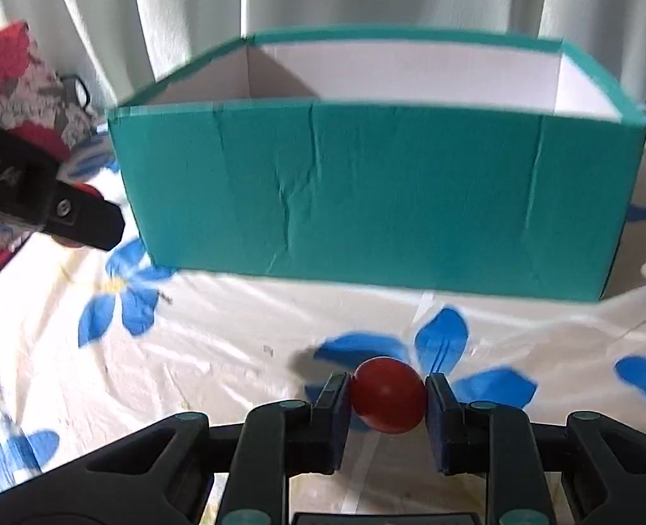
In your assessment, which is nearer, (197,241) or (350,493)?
(350,493)

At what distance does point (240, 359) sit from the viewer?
0.232 m

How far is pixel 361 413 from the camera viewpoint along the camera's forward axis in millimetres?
134

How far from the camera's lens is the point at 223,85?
1.221 feet

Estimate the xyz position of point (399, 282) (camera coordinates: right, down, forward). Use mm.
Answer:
(42, 11, 257)

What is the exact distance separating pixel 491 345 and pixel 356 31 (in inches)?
11.20

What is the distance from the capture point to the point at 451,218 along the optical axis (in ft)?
0.734

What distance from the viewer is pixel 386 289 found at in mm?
263

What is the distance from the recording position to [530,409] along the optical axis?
0.188 meters

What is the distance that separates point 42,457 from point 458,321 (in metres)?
0.227

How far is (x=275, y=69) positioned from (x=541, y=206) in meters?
0.288

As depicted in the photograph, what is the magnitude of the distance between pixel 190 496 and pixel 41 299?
0.910 feet

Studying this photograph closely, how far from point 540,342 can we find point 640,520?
0.183 metres

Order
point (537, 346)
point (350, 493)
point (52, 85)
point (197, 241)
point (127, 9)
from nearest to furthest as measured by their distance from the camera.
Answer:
1. point (350, 493)
2. point (537, 346)
3. point (197, 241)
4. point (52, 85)
5. point (127, 9)

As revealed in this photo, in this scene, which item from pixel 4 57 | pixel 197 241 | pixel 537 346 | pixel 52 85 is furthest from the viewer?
pixel 52 85

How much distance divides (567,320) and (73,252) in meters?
0.342

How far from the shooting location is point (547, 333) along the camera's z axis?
22.1cm

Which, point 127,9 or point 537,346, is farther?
point 127,9

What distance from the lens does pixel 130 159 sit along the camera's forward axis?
0.249 meters

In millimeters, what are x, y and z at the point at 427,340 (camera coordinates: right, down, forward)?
(52, 39, 229)

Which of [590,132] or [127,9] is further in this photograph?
[127,9]

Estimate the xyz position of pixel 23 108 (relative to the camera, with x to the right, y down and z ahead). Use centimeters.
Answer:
(-34.4, -17.1, 43.3)

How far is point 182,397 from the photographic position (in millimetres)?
216
